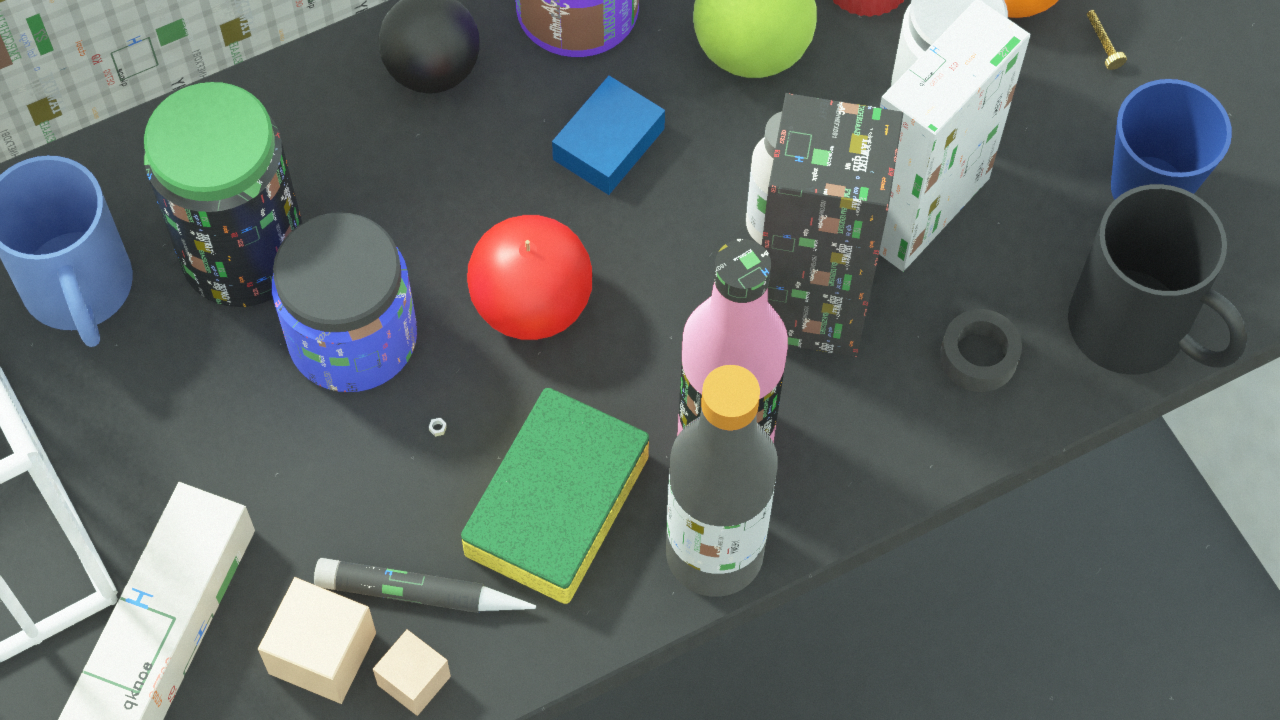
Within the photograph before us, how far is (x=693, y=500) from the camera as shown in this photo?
1274mm

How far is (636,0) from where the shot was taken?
5.082 ft

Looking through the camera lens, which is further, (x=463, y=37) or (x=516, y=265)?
(x=463, y=37)

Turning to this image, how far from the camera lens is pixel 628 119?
151.5 cm

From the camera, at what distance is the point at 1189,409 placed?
2.319 meters

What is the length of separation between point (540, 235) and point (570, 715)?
92.3 cm

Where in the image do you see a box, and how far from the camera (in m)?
[949,126], 1.354 m

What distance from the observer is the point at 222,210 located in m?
1.362

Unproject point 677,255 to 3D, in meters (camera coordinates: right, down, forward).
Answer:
(0.024, -0.068, 1.498)

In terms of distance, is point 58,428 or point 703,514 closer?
point 703,514

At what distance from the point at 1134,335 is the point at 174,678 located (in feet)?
2.013

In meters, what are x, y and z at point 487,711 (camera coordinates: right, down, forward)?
(-0.090, 0.208, 1.365)

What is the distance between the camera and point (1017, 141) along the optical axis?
1.538 meters

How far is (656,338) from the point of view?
4.830 ft

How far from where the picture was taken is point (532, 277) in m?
1.412

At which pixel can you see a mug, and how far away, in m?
(1156, 257), 1.468 m

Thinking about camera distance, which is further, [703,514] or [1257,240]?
[1257,240]

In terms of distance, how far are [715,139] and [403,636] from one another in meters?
0.406

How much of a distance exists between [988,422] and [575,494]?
0.267 metres
